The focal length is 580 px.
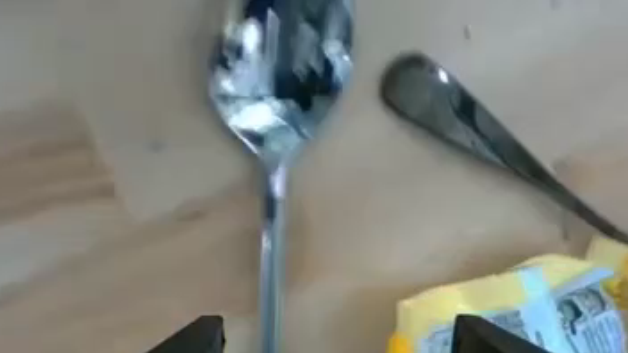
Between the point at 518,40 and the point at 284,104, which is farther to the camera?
the point at 518,40

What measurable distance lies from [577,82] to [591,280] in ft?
0.230

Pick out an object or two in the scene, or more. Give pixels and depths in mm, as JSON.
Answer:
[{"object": "silver spoon", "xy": [277, 90], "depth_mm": 160}]

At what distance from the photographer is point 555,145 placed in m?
0.214

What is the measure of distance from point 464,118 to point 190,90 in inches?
3.50

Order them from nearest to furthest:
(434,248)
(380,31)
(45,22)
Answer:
1. (45,22)
2. (380,31)
3. (434,248)

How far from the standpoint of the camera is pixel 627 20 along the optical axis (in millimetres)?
214

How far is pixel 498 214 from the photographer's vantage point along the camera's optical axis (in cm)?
21.1

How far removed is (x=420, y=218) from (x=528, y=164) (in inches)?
1.70

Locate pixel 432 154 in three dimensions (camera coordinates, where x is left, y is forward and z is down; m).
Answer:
(-0.039, 0.197, -0.007)

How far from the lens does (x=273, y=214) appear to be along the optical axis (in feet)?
0.597

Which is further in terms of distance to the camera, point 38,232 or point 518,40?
point 518,40

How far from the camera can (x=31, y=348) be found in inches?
6.47

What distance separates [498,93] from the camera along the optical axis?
7.96 inches

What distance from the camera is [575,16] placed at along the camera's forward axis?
20.7cm

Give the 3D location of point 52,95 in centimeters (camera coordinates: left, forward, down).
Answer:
(7.1, 15.6, -2.2)

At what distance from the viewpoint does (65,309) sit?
166 mm

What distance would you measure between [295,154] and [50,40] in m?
0.075
